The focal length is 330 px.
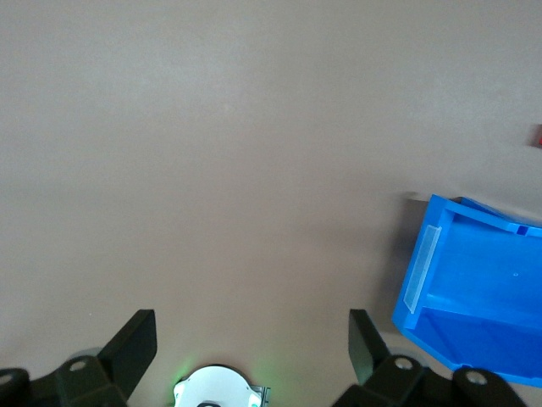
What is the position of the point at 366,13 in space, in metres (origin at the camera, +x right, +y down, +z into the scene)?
(0.144, -0.301, 0.505)

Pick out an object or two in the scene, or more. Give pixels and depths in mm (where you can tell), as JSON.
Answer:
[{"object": "red cube", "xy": [540, 137]}, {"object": "empty blue bin", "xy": [474, 280], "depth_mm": 595}]

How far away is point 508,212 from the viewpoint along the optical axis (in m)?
0.560

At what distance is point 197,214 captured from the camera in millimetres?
604

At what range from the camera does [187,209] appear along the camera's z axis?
602 millimetres

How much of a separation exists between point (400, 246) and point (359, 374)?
49.8 centimetres

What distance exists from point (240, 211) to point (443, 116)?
1.235 ft

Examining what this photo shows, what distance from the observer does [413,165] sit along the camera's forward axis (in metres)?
0.555

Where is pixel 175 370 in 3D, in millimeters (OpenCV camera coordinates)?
(-208, 348, 694)

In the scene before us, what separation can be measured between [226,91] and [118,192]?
27.0 centimetres

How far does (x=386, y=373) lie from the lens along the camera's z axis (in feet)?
0.329

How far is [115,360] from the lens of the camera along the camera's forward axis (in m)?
0.115

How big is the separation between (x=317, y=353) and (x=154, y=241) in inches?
15.35

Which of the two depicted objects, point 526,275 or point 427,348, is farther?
point 526,275

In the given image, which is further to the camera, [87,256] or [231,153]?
[87,256]

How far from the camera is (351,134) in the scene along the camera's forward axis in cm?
55.0

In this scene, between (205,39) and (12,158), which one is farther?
(12,158)

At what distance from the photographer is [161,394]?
2.339ft
